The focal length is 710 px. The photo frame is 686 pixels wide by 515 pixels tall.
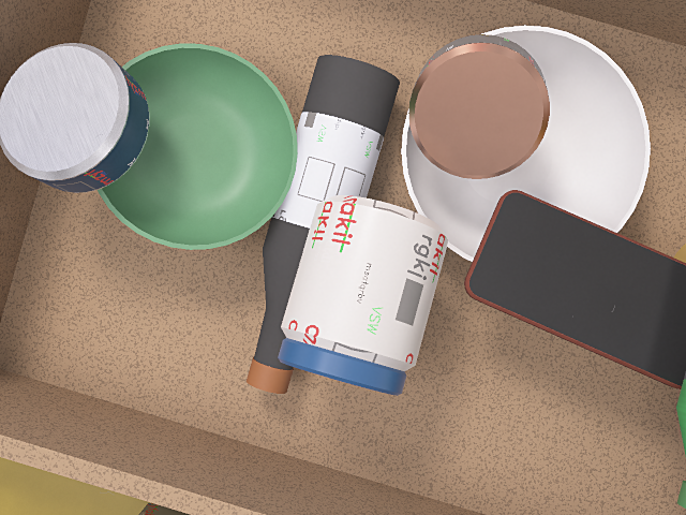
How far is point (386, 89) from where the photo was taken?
1.561 ft

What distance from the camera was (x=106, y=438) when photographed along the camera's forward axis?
46.1cm

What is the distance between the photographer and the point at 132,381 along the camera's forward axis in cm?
53.4

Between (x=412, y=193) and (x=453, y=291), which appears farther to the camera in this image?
(x=453, y=291)

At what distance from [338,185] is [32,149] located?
18.7cm

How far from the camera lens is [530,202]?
0.444 metres

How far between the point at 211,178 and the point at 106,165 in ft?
0.305

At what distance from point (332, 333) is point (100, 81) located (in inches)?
7.78

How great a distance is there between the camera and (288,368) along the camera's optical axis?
1.619 feet

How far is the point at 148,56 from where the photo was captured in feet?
1.497

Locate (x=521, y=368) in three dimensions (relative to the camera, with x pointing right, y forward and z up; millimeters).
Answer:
(133, 528, -83)

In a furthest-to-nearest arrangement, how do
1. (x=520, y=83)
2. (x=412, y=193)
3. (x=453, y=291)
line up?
(x=453, y=291) > (x=412, y=193) > (x=520, y=83)

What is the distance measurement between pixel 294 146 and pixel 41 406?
248 mm

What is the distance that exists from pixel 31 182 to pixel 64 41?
0.105 m

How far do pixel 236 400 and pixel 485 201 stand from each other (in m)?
0.238

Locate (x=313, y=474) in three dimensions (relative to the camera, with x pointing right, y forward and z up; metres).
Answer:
(-0.021, 0.507, -0.156)

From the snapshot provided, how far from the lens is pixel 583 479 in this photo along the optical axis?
0.528 metres

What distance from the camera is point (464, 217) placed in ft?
1.682

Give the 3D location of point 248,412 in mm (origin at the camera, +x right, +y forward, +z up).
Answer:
(-71, 533, -117)

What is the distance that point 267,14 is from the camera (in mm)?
526

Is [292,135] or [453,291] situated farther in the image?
[453,291]

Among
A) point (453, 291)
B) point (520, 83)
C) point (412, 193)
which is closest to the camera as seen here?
point (520, 83)
